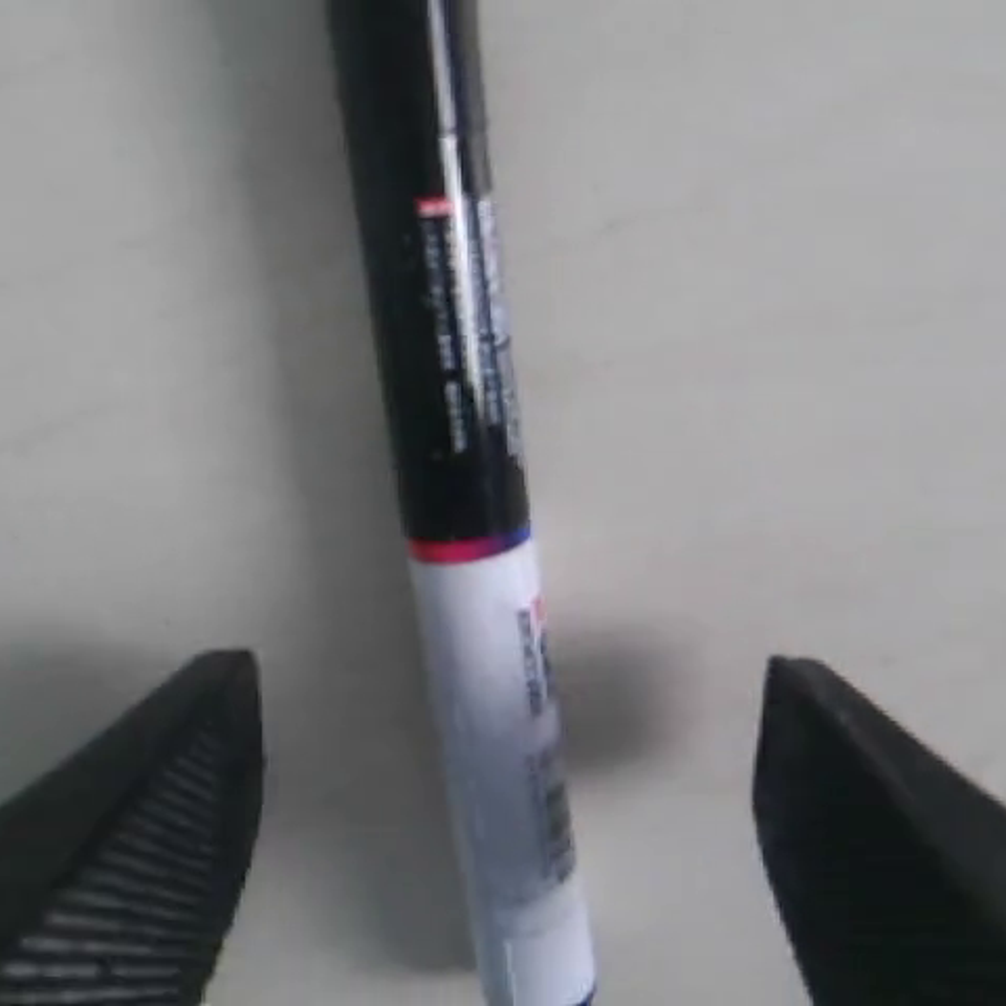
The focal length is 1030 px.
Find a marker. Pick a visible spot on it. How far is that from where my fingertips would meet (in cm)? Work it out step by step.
Where the fingertips would meet: at (523, 731), depth ≈ 12.0 cm
Marker: at (472, 525), depth ≈ 11.1 cm
Ahead = object depth - fingertip depth = 11.1 - 12.0 = -0.9 cm
Right of the fingertips ≈ -0.6 cm
Down from the fingertips ≈ -2.4 cm
Total distance = sqrt(ahead^2 + right^2 + down^2) = sqrt((-0.9)^2 + (-0.6)^2 + (-2.4)^2) = 2.6 cm
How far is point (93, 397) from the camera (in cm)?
12.6
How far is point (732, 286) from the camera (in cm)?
12.0
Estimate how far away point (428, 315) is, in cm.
10.6
